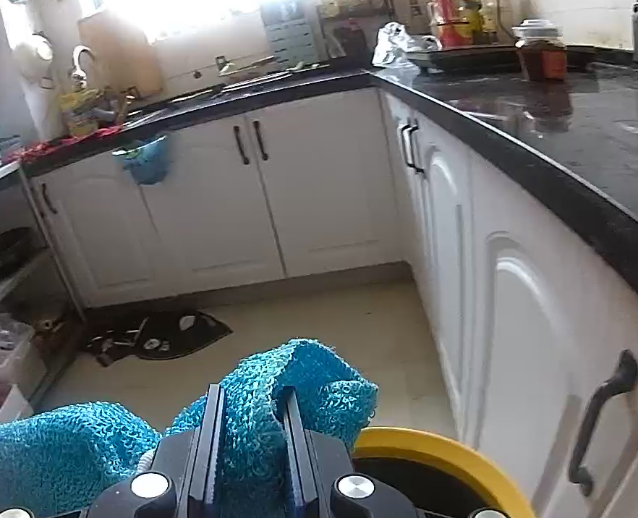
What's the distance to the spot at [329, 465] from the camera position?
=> around 0.08 m
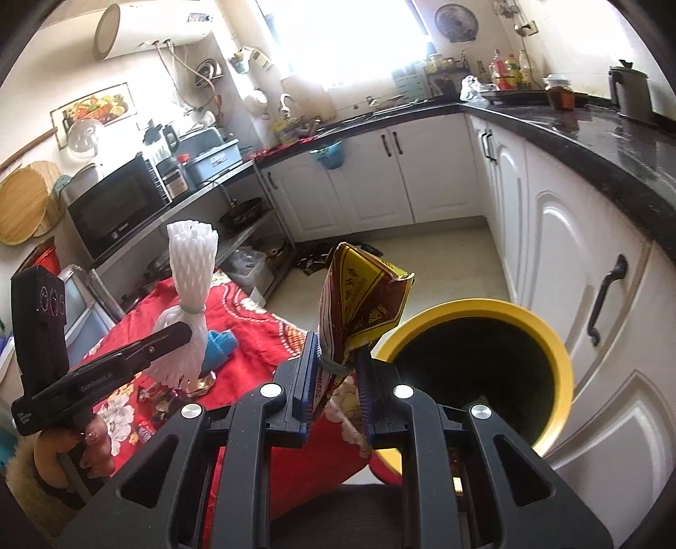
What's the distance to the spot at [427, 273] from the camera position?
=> around 1.23 m
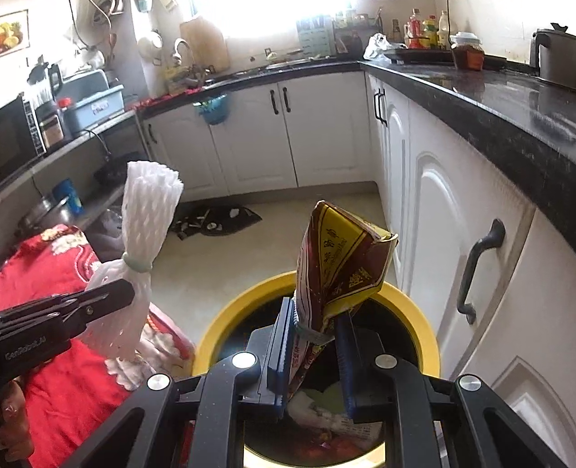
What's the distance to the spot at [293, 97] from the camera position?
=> around 1.23 m
